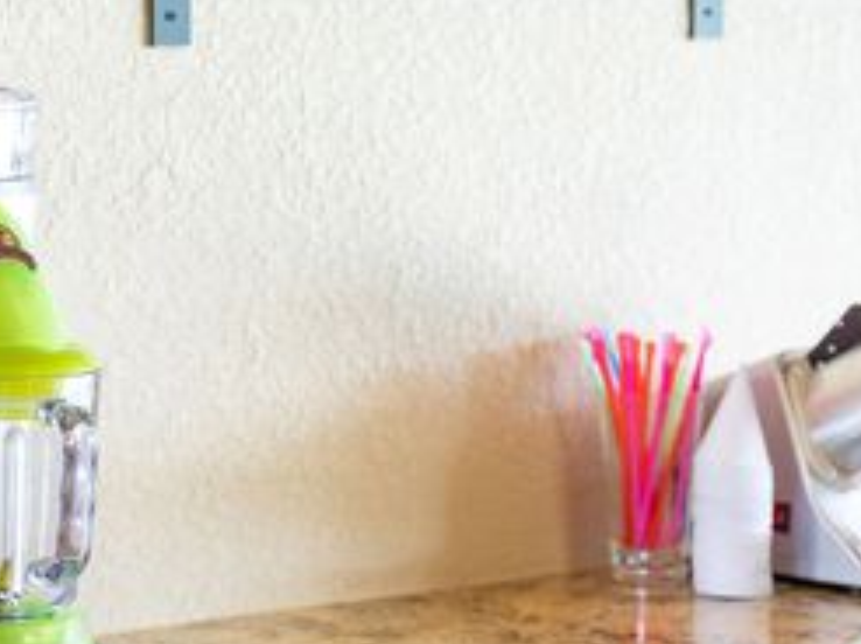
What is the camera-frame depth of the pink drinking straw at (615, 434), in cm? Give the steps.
Edge pixels: (598, 327), (631, 542)
True size across the view ≈ 20.0 cm
Apparent size = √((631 − 598)² + (542 − 327)²) = 218 px
Focal length ≈ 3270 px
Distance = focal length × true size / apparent size = 3270 × 20.0 / 218 = 300.0 cm
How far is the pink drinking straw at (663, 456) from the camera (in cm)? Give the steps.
Edge pixels: (682, 339), (648, 547)
True size across the view ≈ 19.3 cm
Apparent size = √((682 − 648)² + (547 − 339)²) = 211 px
Distance = focal length × true size / apparent size = 3270 × 19.3 / 211 = 299.1 cm
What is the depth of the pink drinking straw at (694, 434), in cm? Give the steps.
Edge pixels: (711, 341), (674, 518)
True size across the view ≈ 16.6 cm
Apparent size = √((711 − 674)² + (518 − 341)²) = 181 px
Distance = focal length × true size / apparent size = 3270 × 16.6 / 181 = 299.9 cm
